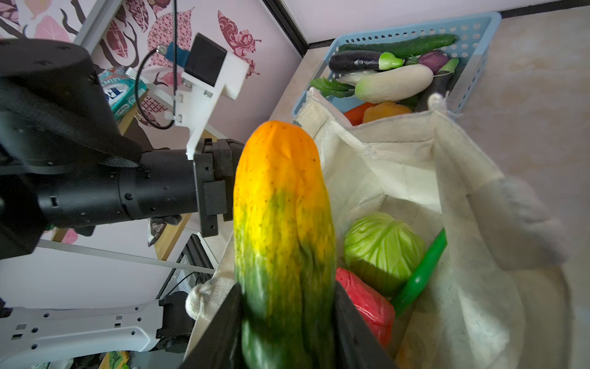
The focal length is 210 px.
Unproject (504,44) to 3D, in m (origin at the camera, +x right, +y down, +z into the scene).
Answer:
(0.347, -0.195, 0.329)

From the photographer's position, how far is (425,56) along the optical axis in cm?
35.1

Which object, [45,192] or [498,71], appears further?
[498,71]

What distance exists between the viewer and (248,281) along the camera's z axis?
0.07 metres

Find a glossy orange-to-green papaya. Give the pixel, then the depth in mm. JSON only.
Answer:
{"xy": [283, 224], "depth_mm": 72}

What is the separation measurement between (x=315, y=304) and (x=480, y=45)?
37.5 cm

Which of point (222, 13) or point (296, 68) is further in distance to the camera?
point (296, 68)

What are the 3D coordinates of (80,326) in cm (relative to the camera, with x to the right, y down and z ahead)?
(-30.4, 20.8, 30.3)

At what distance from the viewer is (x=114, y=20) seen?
0.46m

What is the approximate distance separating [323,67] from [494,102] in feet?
1.03

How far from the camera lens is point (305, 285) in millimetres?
70

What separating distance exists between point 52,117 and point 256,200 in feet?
0.44

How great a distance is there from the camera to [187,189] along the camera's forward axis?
17.5cm

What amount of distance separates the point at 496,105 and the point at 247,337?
42.6cm

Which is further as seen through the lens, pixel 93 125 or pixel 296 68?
pixel 296 68

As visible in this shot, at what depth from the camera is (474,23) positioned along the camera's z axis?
0.964 ft

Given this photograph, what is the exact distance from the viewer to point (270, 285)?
0.07 meters

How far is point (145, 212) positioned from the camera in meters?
0.17
